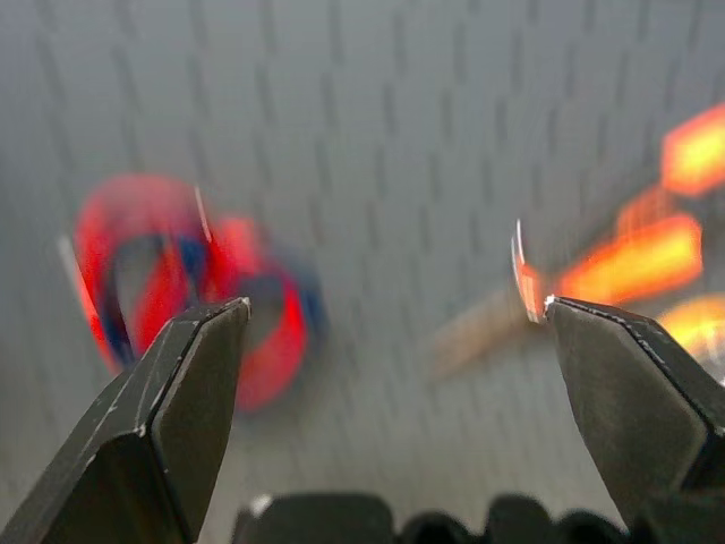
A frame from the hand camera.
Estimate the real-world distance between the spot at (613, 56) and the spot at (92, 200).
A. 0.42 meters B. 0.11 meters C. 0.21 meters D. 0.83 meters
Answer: C
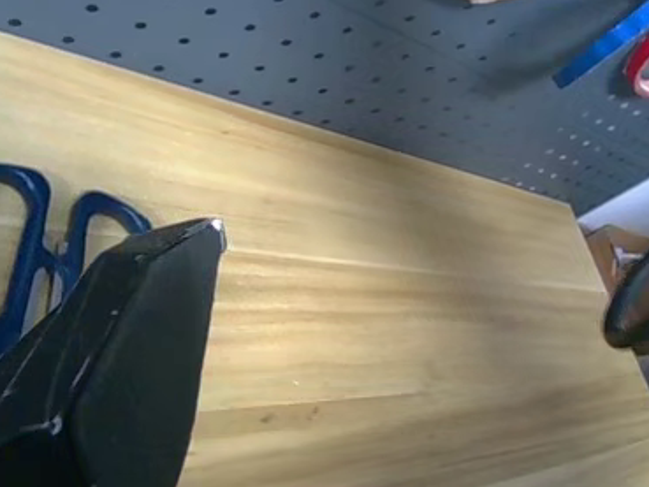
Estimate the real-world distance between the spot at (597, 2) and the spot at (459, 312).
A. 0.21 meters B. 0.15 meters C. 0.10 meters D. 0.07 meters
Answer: A
